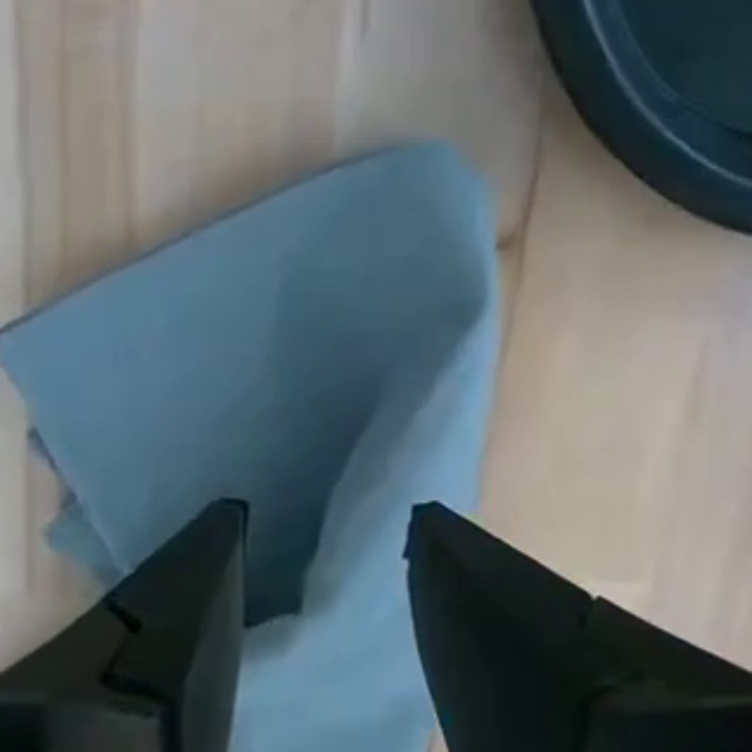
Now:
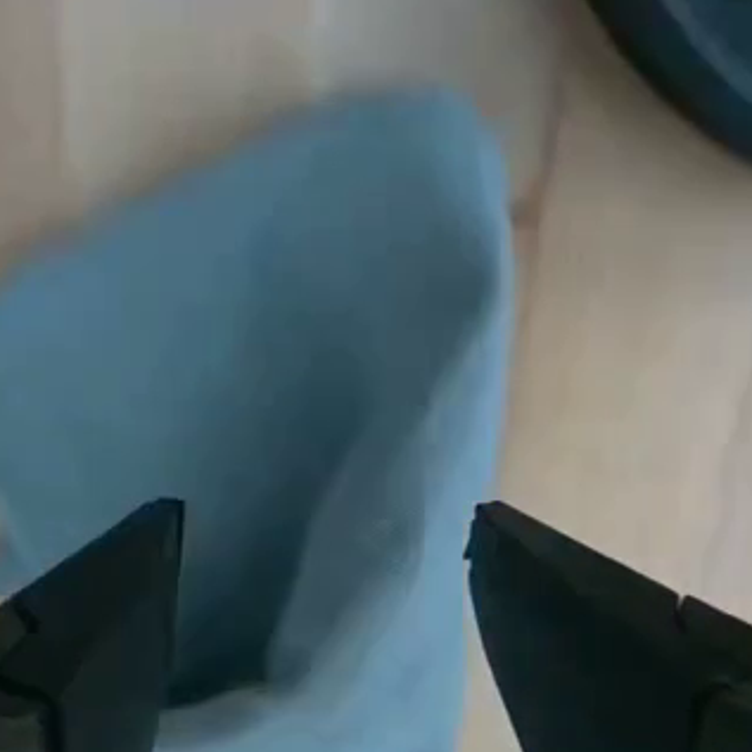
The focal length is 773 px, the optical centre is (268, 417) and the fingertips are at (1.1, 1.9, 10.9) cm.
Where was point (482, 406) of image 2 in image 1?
[471, 401]
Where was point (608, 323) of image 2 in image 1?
[583, 336]
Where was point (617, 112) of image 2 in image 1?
[583, 165]
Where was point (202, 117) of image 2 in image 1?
[253, 160]
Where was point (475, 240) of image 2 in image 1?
[468, 264]
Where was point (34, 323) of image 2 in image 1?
[106, 327]
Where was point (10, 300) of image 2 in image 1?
[87, 307]
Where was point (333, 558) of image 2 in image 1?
[349, 519]
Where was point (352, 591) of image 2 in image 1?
[365, 546]
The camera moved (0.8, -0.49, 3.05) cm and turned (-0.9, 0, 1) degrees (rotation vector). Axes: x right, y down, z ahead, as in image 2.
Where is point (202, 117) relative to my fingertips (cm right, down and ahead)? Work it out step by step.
Same point in image 1: (253, 160)
Lens distortion: small
Corrected for the turn = (253, 160) rotated by (0.9, 0, -1) degrees = (248, 147)
Parallax in x = 248 - 202 = 46 px
Pixels from centre = 248 - 268 = -20 px
Depth = (focal length × move right - pixels from centre × move ahead) / parallax = (773 × 0.8 - (-20) × 3.05) / 46 = (618.4 - (-61)) / 46 = 679.4 / 46 = 14.8 cm
Right of the camera = (x - centre x) × depth / focal length = (202 - 268) × 14.8 / 773 = -1.3 cm
Down from the camera = (y - centre y) × depth / focal length = (117 - 417) × 14.8 / 773 = -5.7 cm
Offset = (right, down, depth) - fingertips = (-1.3, -5.7, 14.8) - (1.1, 1.9, 10.9) = (-2.4, -7.6, 3.9) cm
Between the fingers? no
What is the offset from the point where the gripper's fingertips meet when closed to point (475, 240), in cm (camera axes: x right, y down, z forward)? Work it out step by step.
Same point in image 1: (468, 264)
Lens distortion: small
Corrected for the turn = (468, 264) rotated by (0.9, 0, -1) degrees = (466, 248)
Parallax in x = 466 - 475 = -9 px, too small to triangulate
Depth by eye ≈ 14.7 cm
Right of the camera = (x - centre x) × depth / focal length = (475 - 268) × 14.7 / 773 = 3.9 cm
Down from the camera = (y - centre y) × depth / focal length = (240 - 417) × 14.7 / 773 = -3.4 cm
Offset = (right, down, depth) - fingertips = (3.9, -3.4, 14.7) - (1.1, 1.9, 10.9) = (2.8, -5.3, 3.8) cm
Between the fingers? no
